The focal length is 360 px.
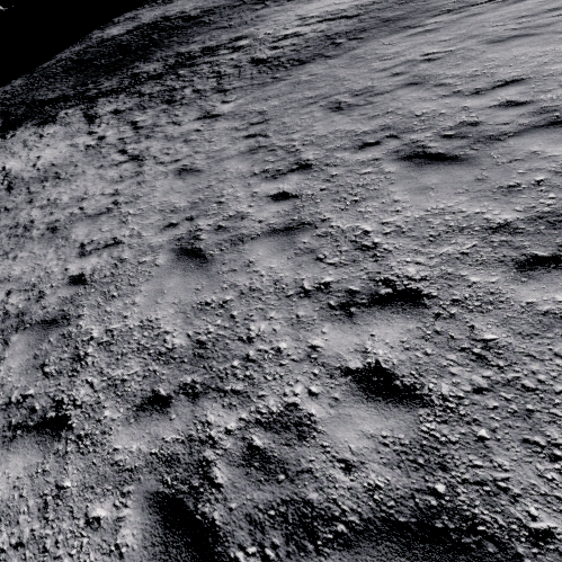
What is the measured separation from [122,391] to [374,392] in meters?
2.79

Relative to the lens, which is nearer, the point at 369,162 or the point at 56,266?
the point at 369,162

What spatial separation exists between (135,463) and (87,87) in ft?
108

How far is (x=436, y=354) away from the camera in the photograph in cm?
326

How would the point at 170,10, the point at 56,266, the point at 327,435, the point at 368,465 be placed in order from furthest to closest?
the point at 170,10 → the point at 56,266 → the point at 327,435 → the point at 368,465

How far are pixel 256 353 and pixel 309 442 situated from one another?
1.16m

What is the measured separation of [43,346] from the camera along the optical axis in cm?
519

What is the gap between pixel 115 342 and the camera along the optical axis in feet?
15.5

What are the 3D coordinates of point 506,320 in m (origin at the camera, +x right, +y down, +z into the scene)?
(1.96, 0.35, 3.32)

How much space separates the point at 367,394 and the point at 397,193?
3306 mm

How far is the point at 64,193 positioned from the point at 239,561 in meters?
12.4

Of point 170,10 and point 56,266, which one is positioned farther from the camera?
point 170,10

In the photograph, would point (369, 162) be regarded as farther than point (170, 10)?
No

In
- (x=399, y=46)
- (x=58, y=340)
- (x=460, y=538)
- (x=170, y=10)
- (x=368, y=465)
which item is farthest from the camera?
(x=170, y=10)

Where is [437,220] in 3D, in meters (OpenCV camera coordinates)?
(1.92, -0.75, 4.63)

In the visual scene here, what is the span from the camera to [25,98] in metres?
30.3

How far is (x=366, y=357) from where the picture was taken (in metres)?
3.44

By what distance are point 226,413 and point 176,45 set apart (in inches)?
1273

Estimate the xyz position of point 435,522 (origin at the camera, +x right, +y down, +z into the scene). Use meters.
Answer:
(0.97, 1.54, 2.37)

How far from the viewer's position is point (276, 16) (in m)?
25.4

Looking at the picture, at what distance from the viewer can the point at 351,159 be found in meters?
6.70

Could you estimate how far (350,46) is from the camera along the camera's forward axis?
13.9m

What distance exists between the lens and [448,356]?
10.5 ft
